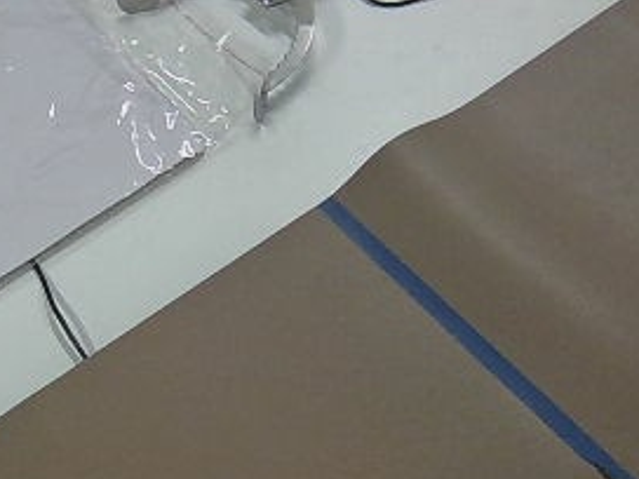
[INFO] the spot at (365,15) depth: 84.1 cm
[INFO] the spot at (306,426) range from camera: 52.6 cm
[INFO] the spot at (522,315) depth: 55.0 cm
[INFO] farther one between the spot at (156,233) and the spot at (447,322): The spot at (156,233)
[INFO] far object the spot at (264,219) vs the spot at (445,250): The spot at (264,219)
